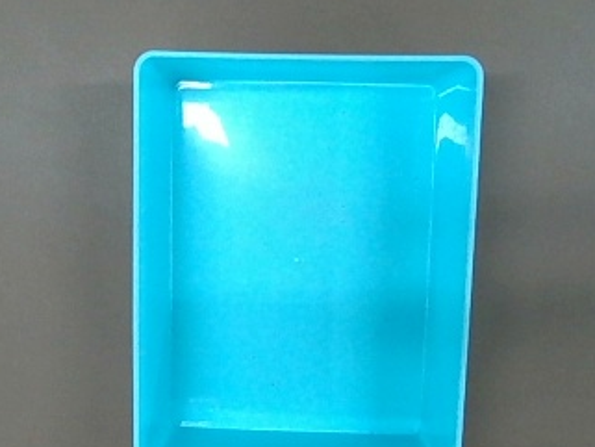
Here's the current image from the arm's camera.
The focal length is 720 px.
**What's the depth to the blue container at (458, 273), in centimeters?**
55 cm

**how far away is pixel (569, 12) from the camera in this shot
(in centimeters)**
60 cm

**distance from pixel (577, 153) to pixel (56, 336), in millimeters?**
471 mm

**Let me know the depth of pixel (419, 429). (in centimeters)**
63 cm

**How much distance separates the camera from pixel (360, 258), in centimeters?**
62 cm

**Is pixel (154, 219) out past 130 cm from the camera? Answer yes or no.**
no

